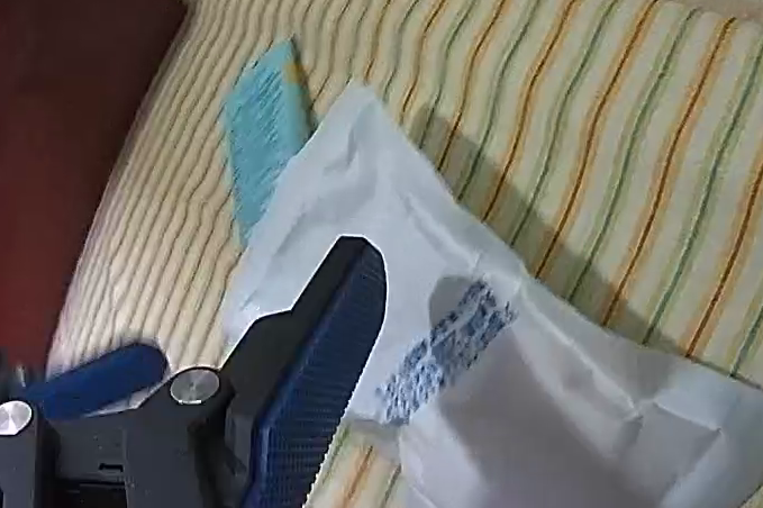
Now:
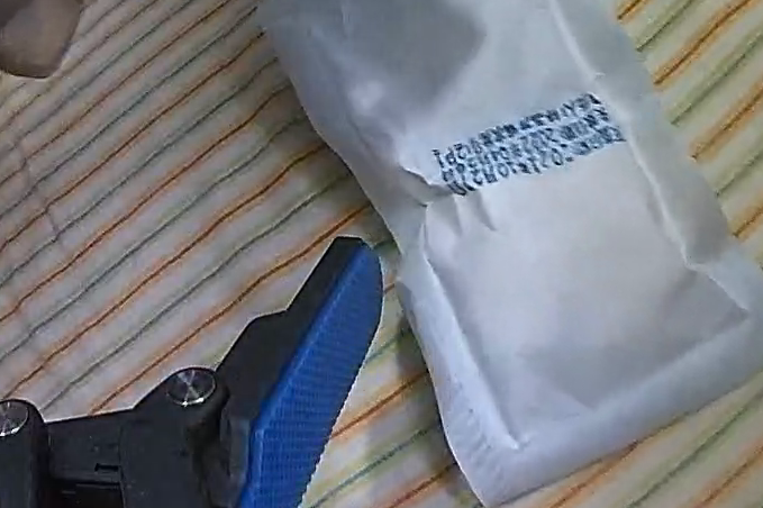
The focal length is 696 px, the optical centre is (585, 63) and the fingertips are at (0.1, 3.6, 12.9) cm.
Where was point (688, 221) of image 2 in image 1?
[620, 367]
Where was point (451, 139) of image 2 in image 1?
[386, 374]
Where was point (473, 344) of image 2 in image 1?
out of view
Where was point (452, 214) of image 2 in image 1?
[410, 442]
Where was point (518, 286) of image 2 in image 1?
[482, 490]
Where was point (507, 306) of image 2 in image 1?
out of view
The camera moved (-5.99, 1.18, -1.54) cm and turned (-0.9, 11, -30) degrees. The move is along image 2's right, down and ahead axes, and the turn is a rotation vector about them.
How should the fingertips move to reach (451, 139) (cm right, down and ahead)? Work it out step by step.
Match in image 1: (386, 374)
Lens distortion: too large to triangulate
Estimated depth ≈ 12.3 cm
Right of the camera = (x − centre x) × depth ÷ focal length = (451 − 585) × 12.3 ÷ 696 = -2.4 cm
Down from the camera = (y − centre y) × depth ÷ focal length = (139 − 63) × 12.3 ÷ 696 = 1.3 cm
Offset = (right, down, depth) − fingertips = (-2.4, 1.3, 12.3) − (0.1, 3.6, 12.9) = (-2.5, -2.3, -0.6) cm
Between the fingers? no
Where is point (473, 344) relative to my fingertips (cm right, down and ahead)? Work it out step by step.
Match in image 1: out of view, so can't triangulate
Estimated depth ≈ 10.9 cm
Right of the camera ≈ -1.9 cm
Down from the camera ≈ 4.7 cm
Offset = (right, down, depth) − fingertips = (-1.9, 4.7, 10.9) − (0.1, 3.6, 12.9) = (-2.0, 1.1, -2.0) cm
Between the fingers? yes
